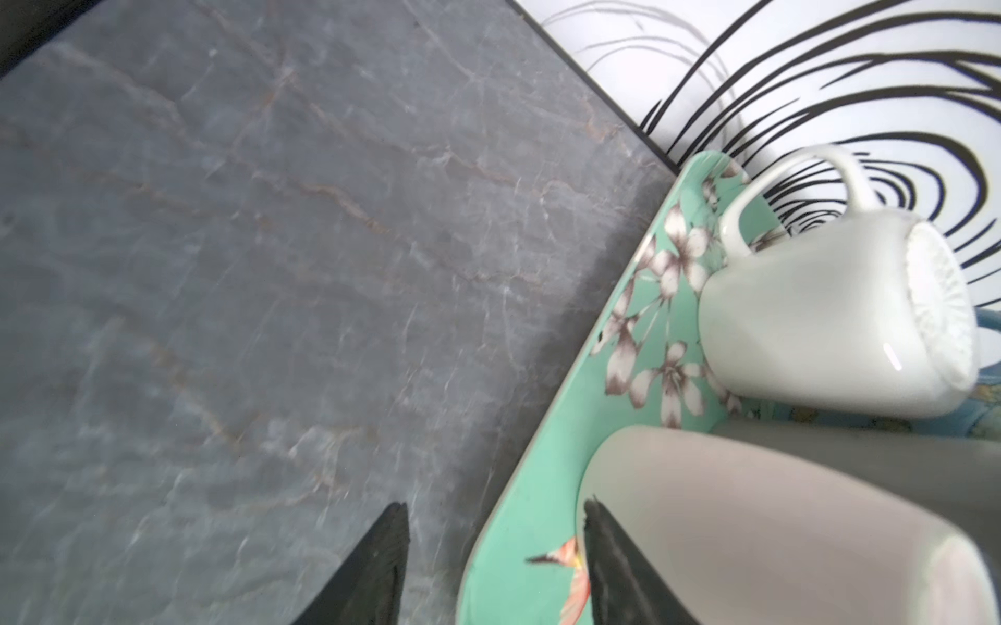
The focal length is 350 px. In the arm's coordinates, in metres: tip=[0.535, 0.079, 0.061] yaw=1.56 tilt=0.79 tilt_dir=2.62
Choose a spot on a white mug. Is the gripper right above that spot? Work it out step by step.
White mug: at (823, 319)
Where the gripper would land: (440, 474)
Gap right in the picture ≈ 0.140 m
Gap up in the picture ≈ 0.057 m
Picture right, in the arm's axes = (cos(yaw), sin(yaw)) = (cos(1.56), sin(1.56)) = (0.011, 1.000)
Picture up, in the arm's axes = (-sin(yaw), cos(yaw)) = (-1.000, 0.011)
Move = gap right * picture right + gap up * picture up = 0.140 * (0.011, 1.000) + 0.057 * (-1.000, 0.011) = (-0.055, 0.141) m
Target = tip + move = (0.535, 0.079) + (-0.055, 0.141) = (0.480, 0.220) m
Length of the move = sqrt((-0.055)^2 + 0.141^2) = 0.151 m
Lined up (within 0.02 m)? 0.151 >= 0.02, so no
